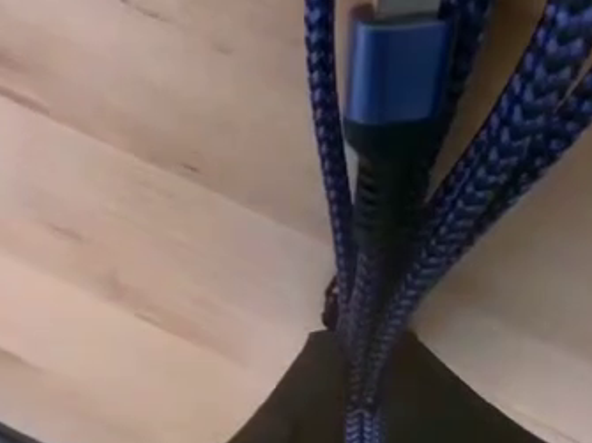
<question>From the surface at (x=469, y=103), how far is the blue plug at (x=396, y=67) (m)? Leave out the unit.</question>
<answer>0.015</answer>
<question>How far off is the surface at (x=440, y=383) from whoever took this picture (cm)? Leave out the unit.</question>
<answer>7.8</answer>
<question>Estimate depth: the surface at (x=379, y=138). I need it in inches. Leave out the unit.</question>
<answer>3.0</answer>
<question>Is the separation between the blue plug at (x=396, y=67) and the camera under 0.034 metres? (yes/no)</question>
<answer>No</answer>
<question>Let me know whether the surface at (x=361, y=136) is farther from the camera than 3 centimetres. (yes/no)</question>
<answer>Yes</answer>
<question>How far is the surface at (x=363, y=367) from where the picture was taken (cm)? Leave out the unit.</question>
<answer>9.0</answer>
